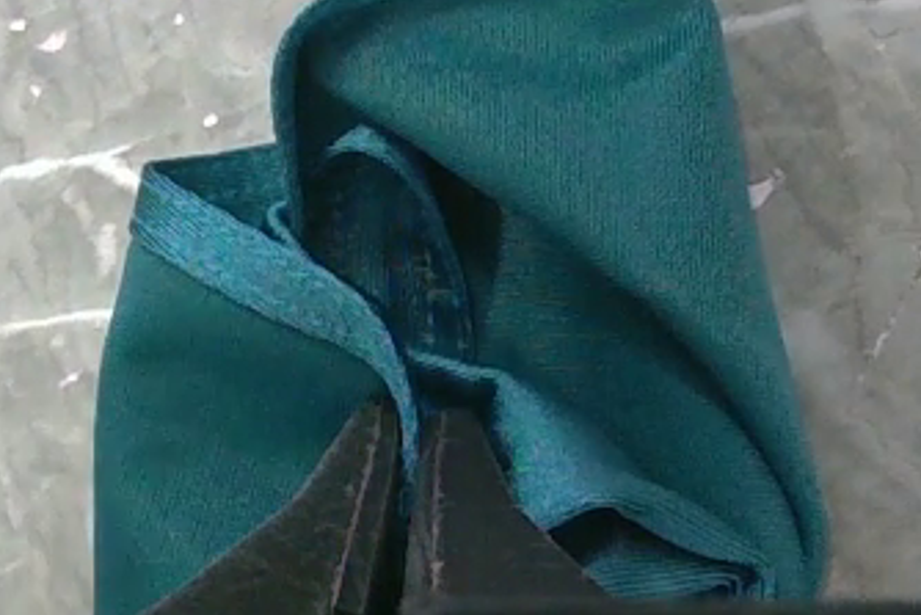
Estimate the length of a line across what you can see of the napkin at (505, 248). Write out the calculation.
Actual span ~ 8.0 cm
Edge pixels: (126, 265), (760, 237)
Span in pixels = sqrt((760 - 126)**2 + (265 - 237)**2) = 635 px
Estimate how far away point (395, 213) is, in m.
0.149
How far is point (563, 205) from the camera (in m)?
0.133
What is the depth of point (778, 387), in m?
0.128
